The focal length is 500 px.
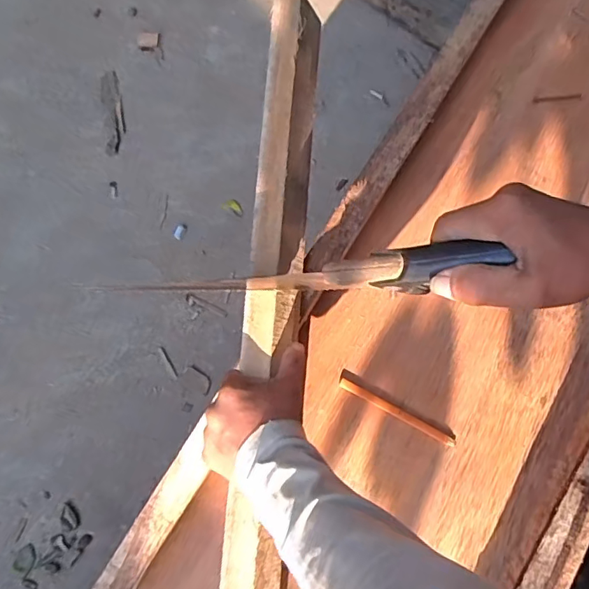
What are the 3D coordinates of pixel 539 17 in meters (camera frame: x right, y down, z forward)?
(0.350, -0.396, 0.709)

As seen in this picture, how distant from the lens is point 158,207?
1.191 meters

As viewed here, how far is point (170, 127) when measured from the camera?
1.243 m

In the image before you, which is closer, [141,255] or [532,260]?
[532,260]

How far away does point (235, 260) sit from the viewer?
1.185 metres

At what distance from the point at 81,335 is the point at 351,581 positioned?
3.163ft

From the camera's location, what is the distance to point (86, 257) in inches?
45.78

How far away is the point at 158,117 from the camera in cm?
124.9

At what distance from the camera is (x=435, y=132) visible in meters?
0.683

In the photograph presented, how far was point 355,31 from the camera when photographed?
124.3 cm

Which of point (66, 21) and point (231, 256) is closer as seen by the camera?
point (231, 256)

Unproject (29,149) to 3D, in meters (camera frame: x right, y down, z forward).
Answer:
(-0.655, -0.359, 1.224)

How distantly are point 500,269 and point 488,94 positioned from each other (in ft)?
1.601

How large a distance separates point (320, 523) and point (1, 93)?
136.7 cm

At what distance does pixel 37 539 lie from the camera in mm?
1013

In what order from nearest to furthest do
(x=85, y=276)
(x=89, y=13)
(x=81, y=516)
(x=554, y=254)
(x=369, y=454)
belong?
(x=554, y=254)
(x=369, y=454)
(x=81, y=516)
(x=85, y=276)
(x=89, y=13)

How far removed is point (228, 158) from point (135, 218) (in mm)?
270

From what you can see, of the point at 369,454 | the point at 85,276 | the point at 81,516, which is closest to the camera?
the point at 369,454

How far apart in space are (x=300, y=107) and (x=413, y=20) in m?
0.899

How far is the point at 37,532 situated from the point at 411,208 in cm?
97.6

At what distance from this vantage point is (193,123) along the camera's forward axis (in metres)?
1.250

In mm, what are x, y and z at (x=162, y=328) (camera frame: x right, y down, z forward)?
(-298, 77, 1117)

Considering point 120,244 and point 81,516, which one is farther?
point 120,244
